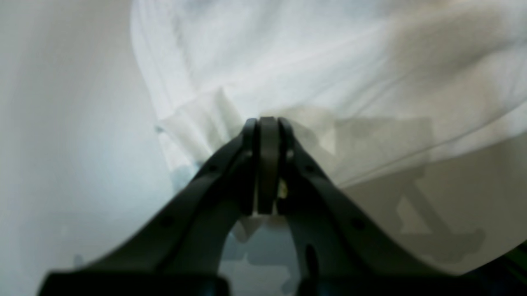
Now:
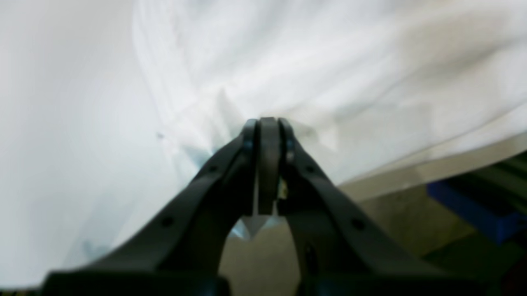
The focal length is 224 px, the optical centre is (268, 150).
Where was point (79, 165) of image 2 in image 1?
hidden
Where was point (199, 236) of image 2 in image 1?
on the gripper
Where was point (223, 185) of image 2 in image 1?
on the gripper
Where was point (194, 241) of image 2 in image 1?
on the gripper
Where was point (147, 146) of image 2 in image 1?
hidden
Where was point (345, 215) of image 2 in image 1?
on the gripper
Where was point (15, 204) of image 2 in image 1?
out of view
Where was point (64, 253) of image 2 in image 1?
out of view
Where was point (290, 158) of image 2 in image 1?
on the gripper
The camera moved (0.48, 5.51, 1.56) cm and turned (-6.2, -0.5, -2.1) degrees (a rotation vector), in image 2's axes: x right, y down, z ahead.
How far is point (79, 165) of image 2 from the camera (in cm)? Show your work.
Same point in image 1: hidden, so can't triangulate
Depth ≈ 13.3 cm
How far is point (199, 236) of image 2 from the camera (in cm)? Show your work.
Same point in image 1: it moves with the camera, so can't triangulate
Depth ≈ 6.8 cm
